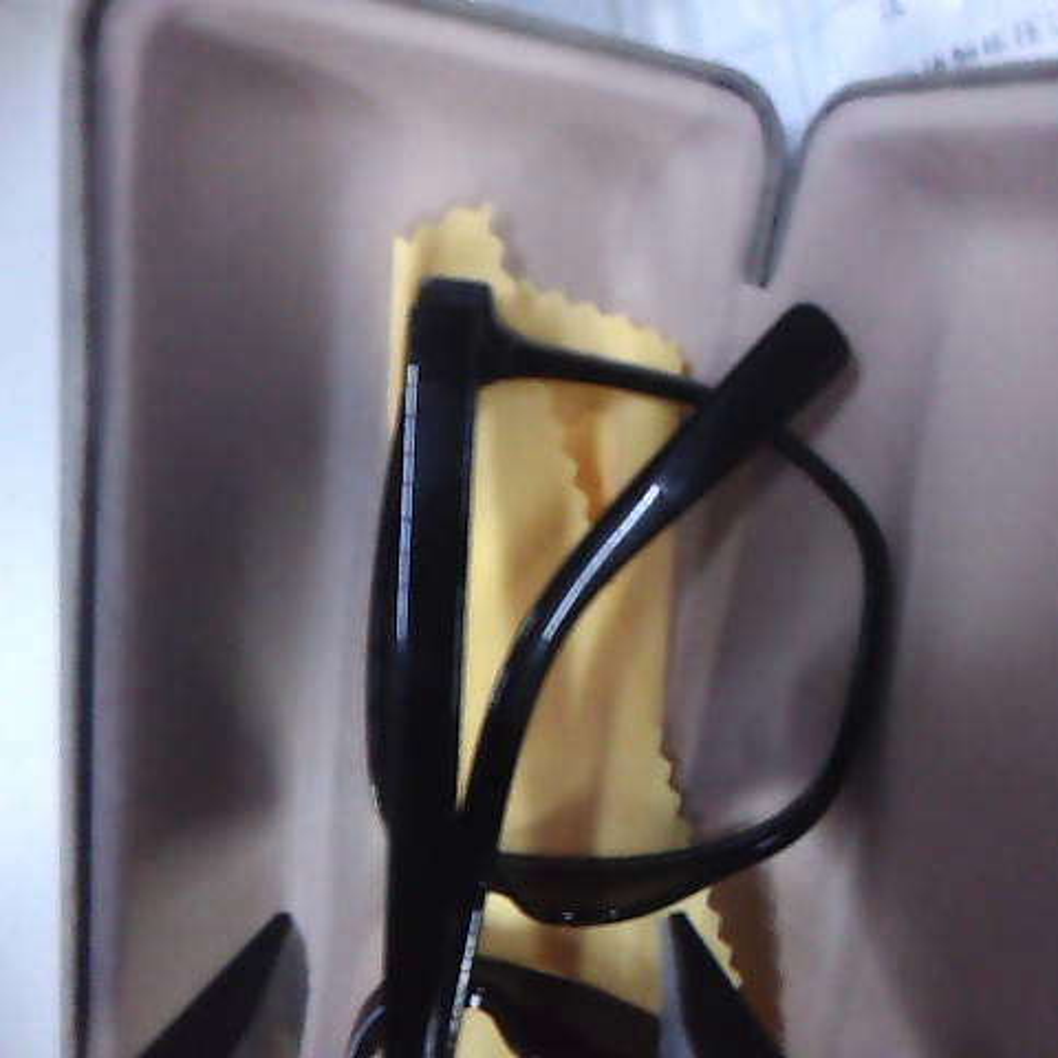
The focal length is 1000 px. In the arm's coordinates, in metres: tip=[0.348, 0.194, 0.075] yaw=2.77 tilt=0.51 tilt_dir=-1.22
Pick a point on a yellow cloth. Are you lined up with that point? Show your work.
Yellow cloth: pixel (558, 446)
Where the gripper would land: (540, 847)
Error right in the image ≈ -0.001 m
Error up in the image ≈ 0.044 m
Image right, in the arm's axes = (cos(yaw), sin(yaw)) = (cos(2.77), sin(2.77)) = (-0.932, 0.363)
Image up, in the arm's axes = (-sin(yaw), cos(yaw)) = (-0.363, -0.932)
Move = error right · image right + error up · image up = -0.001 · (-0.932, 0.363) + 0.044 · (-0.363, -0.932) = (-0.015, -0.041) m
Goal = tip + move = (0.348, 0.194) + (-0.015, -0.041) = (0.333, 0.153) m
Length of the move = √((-0.015)² + (-0.041)²) = 0.044 m
Lined up (within 0.02 m)? 0.044 ≥ 0.02, so no
